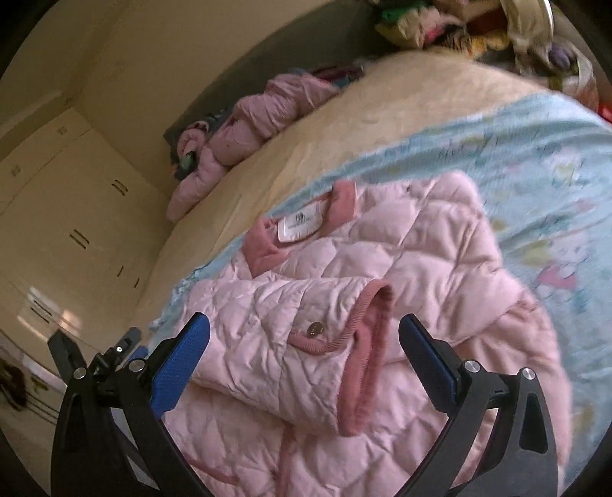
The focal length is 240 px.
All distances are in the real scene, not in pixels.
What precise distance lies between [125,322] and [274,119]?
2053 mm

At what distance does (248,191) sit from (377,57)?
136.2 cm

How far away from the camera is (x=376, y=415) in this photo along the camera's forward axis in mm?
162

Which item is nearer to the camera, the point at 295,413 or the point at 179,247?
the point at 295,413

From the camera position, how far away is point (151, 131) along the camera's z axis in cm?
185.3

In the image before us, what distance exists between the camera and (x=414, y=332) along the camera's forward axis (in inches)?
3.59

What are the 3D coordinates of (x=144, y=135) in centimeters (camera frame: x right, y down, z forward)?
(-173.0, -125.2, 187.8)

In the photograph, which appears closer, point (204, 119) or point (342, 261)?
point (342, 261)

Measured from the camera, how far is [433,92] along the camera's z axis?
19.27 inches

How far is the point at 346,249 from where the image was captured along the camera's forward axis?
0.28 meters

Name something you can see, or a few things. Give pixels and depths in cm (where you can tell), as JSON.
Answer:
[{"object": "pink quilted jacket", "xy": [401, 237], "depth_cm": 24.2}, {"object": "light blue cartoon blanket", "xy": [536, 152]}]

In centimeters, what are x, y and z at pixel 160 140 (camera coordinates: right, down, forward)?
(-152.6, -117.6, 194.2)

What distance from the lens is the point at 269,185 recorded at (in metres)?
0.74

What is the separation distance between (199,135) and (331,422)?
1.69 metres

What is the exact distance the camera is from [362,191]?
36.9 cm

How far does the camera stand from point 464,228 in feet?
0.65

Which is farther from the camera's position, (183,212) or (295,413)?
(183,212)

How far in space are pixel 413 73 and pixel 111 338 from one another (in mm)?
2676
